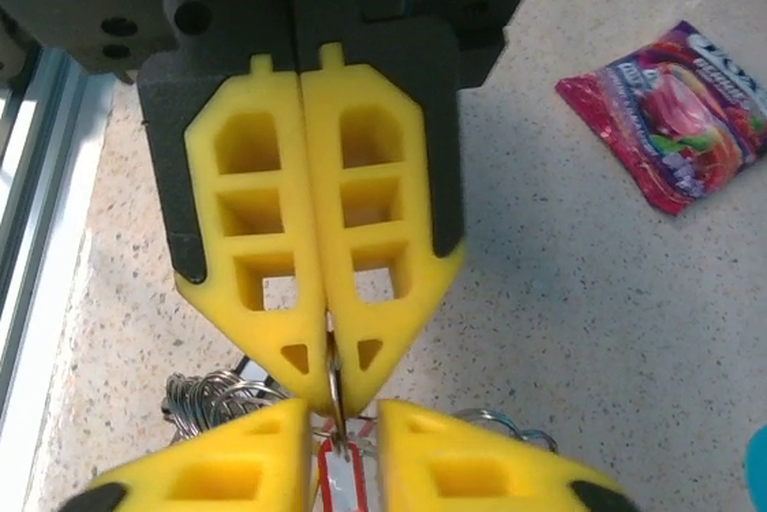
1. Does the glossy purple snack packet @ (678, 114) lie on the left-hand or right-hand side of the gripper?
I'd say right.
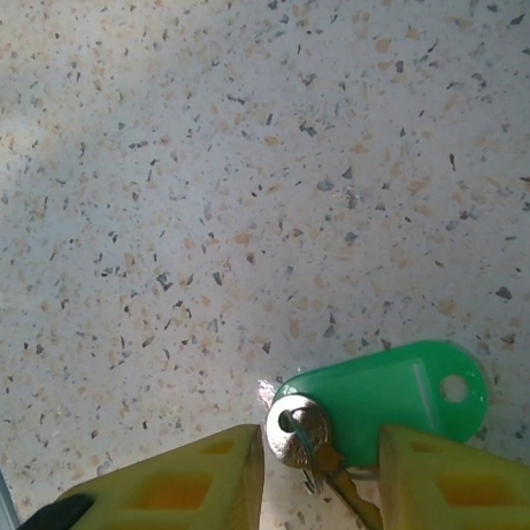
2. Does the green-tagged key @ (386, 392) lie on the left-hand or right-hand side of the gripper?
I'd say right.
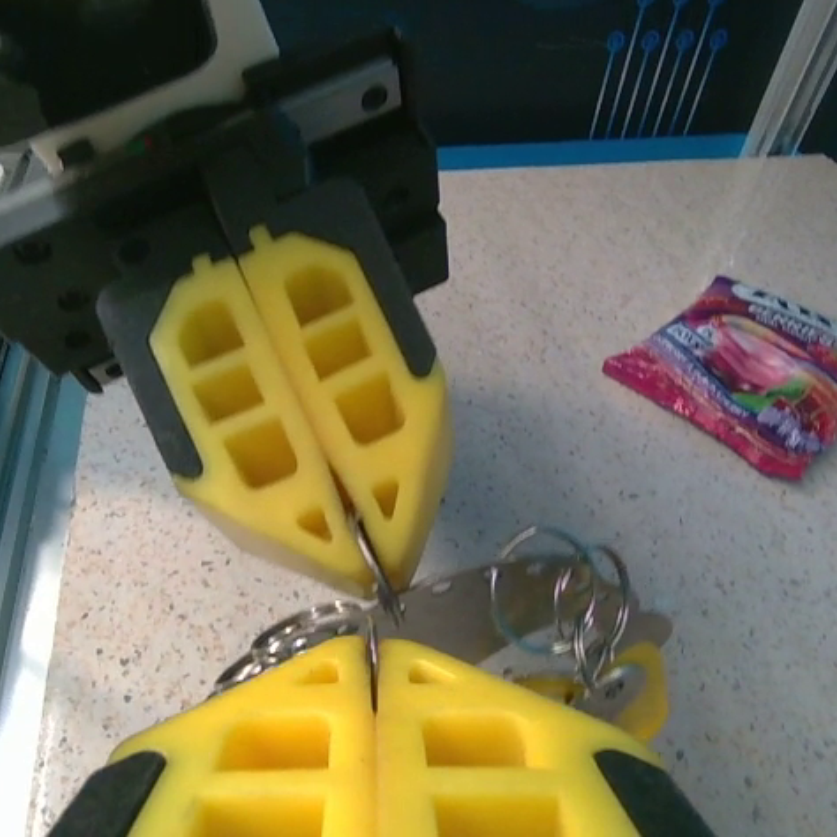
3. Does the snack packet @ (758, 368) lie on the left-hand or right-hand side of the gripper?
I'd say right.
